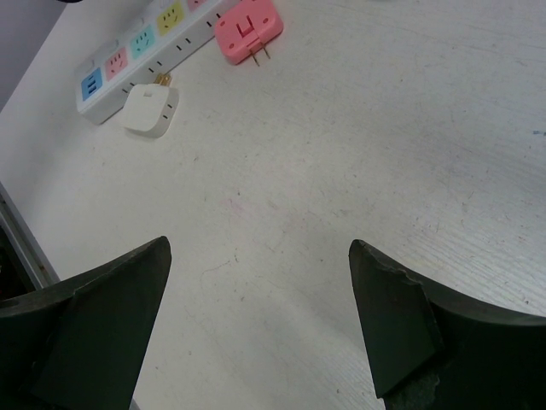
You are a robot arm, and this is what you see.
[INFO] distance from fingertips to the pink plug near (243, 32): 25.9 centimetres
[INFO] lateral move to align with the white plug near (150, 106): left 13.0 centimetres
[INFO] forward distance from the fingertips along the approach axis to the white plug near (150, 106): 23.5 centimetres
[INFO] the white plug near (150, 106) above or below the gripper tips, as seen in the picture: above
